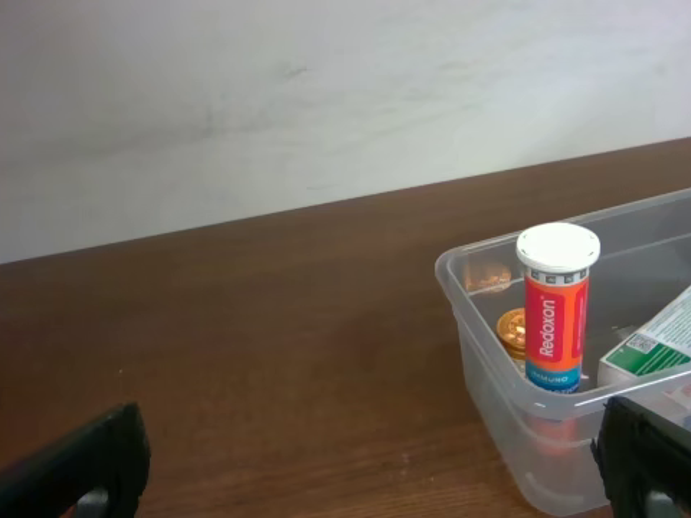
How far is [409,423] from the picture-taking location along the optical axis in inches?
12.03

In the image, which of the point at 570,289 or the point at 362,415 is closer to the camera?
the point at 570,289

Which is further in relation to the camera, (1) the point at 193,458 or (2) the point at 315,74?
(2) the point at 315,74

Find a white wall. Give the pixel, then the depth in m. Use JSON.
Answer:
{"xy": [346, 87], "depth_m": 0.570}

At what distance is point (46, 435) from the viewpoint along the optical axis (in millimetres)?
365

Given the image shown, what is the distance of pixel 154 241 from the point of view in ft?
2.09

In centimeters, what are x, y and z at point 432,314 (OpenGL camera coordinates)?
(7.5, -4.7, -39.5)

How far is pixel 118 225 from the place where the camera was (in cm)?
65.5

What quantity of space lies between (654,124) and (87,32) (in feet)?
2.32

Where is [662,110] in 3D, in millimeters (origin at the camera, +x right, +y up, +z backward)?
(418, 196, -583)

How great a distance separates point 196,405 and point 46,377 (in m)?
0.17

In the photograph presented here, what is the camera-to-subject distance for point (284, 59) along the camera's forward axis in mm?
556

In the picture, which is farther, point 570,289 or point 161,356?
point 161,356

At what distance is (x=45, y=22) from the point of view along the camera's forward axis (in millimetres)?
537

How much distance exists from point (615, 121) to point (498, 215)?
0.24m

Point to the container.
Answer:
(482, 311)

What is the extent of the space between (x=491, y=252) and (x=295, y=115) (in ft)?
1.25

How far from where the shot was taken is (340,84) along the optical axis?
56.9 cm

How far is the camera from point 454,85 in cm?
56.9
